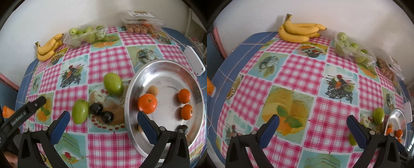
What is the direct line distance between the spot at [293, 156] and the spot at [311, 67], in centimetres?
24.0

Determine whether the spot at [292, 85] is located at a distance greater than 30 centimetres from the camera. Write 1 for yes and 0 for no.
0

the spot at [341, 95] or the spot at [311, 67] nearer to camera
spot at [341, 95]

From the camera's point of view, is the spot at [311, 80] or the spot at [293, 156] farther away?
spot at [311, 80]

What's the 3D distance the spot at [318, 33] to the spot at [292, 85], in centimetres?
29.7

